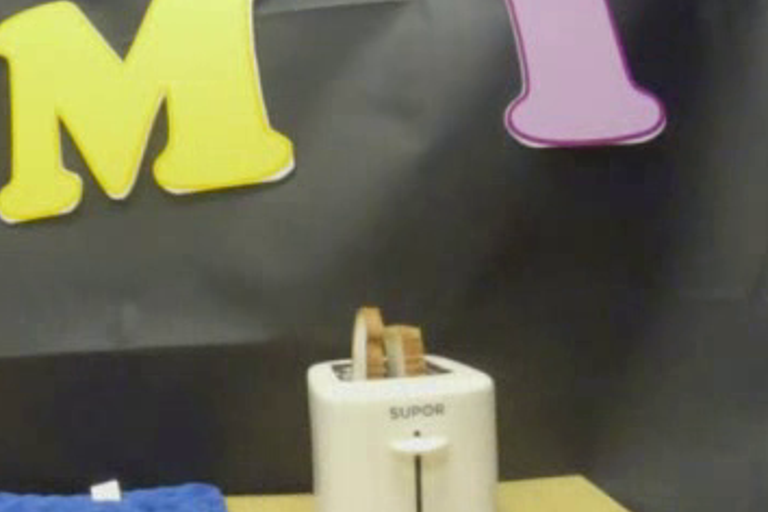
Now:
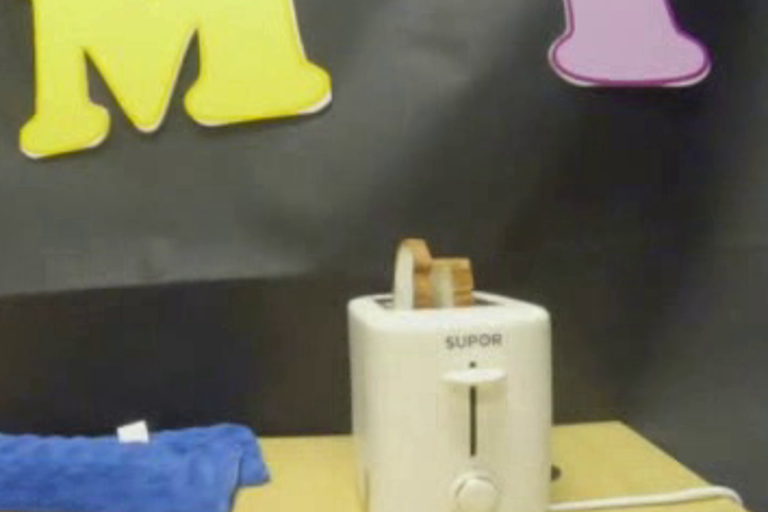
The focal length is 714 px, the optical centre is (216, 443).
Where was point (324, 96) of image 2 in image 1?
[287, 164]
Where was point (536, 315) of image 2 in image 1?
[481, 384]
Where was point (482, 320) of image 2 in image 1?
[428, 389]
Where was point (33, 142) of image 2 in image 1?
[9, 206]
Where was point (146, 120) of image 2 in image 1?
[116, 187]
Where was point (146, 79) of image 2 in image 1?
[116, 145]
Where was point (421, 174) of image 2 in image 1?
[380, 240]
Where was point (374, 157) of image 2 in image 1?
[334, 223]
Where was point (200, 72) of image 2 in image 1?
[168, 140]
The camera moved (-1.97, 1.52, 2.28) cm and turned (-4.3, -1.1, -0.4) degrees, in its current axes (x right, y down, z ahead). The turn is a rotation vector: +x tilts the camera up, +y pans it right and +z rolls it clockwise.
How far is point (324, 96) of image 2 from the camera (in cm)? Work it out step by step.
Same point in image 1: (287, 164)
Lens distortion: too large to triangulate
Estimated depth ≈ 61.6 cm
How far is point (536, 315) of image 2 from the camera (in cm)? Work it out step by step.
Same point in image 1: (481, 384)
Lens distortion: too large to triangulate
Estimated depth ≈ 41.1 cm
